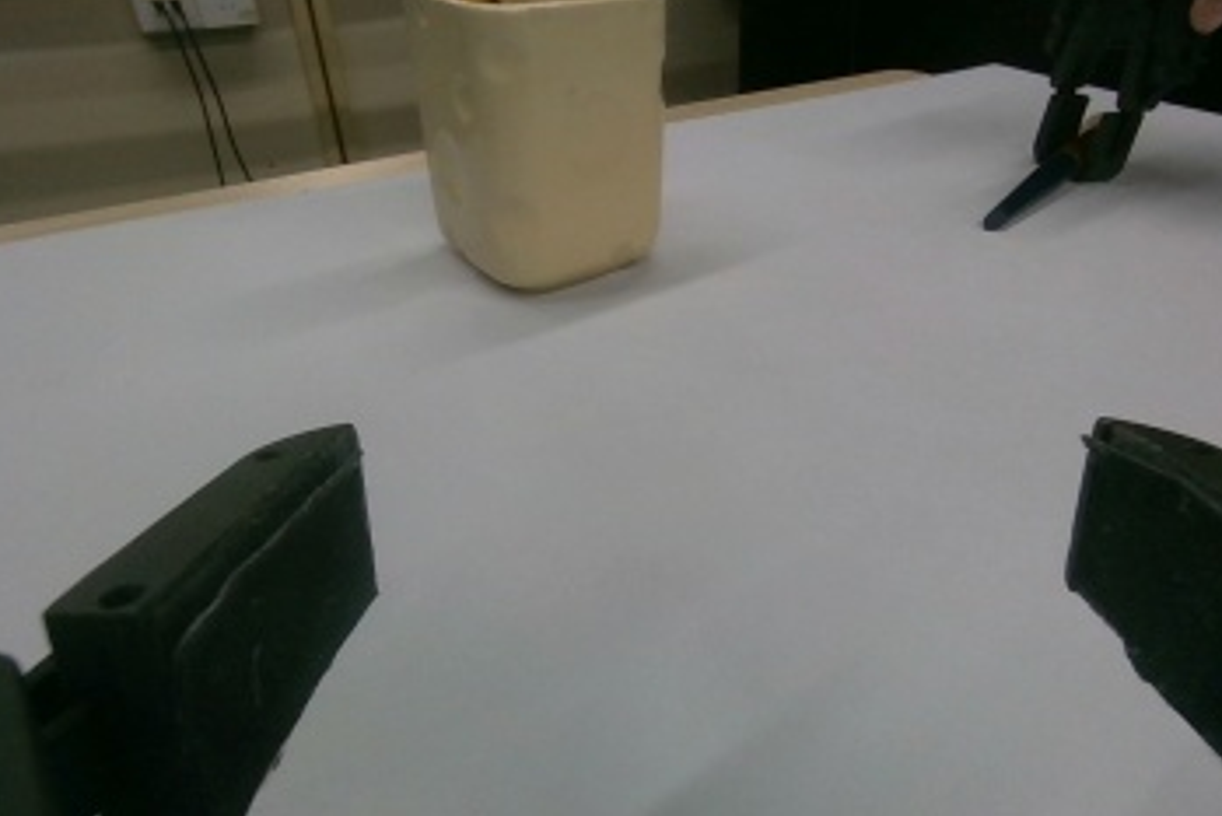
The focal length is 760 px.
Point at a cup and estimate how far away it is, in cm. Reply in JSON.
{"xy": [540, 131], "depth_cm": 27.2}
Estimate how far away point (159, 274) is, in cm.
32.7
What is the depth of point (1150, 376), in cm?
27.2
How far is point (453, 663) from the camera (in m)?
0.172
